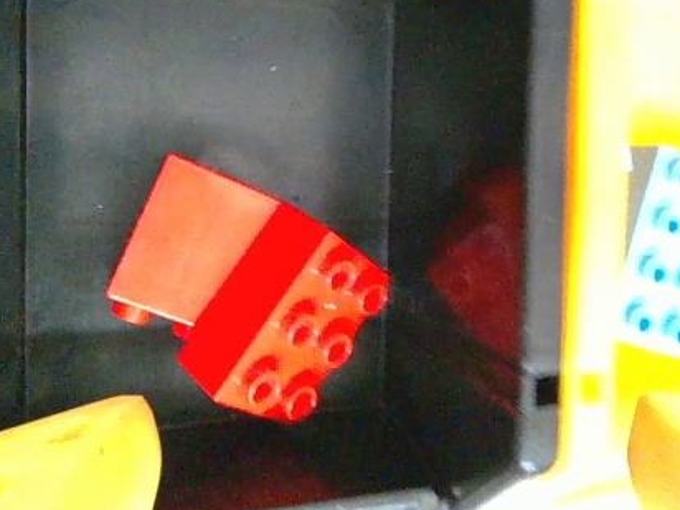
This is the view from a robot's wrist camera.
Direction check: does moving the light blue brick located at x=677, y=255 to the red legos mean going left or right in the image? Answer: Left.
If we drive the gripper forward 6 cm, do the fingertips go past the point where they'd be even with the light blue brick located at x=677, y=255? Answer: No.
